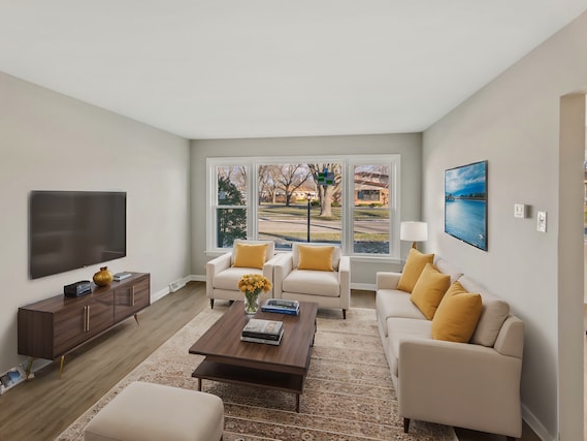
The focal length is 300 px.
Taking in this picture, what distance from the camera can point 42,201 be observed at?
2716 mm

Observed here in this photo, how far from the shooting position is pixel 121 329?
3.46 metres

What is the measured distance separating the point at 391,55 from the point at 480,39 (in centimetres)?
54

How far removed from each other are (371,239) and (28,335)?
14.8ft

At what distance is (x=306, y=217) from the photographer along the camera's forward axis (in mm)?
5368

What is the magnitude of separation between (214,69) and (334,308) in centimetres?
305

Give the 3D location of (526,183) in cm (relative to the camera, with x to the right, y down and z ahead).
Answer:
(164, -26, 220)

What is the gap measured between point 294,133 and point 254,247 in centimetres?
192

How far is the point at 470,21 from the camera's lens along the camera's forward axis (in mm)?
1803

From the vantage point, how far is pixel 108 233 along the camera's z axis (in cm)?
352

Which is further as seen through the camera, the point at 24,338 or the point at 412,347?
the point at 24,338

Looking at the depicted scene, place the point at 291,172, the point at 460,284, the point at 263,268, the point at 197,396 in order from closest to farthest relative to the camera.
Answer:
the point at 197,396 < the point at 460,284 < the point at 263,268 < the point at 291,172

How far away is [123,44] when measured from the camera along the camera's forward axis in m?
2.01

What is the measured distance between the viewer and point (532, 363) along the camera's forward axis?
214 cm

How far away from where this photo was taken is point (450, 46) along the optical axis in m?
2.11

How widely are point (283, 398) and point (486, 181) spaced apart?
252 cm

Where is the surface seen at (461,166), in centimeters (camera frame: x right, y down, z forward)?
(177, -57, 327)

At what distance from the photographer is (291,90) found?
2917 millimetres

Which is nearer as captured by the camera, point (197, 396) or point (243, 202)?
point (197, 396)

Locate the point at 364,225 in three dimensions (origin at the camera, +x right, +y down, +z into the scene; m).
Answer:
(1.19, 0.09, 5.17)

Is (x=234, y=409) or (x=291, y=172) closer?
(x=234, y=409)

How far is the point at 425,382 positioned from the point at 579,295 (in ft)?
3.41

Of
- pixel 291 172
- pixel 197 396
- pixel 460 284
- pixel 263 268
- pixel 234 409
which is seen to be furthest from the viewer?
pixel 291 172
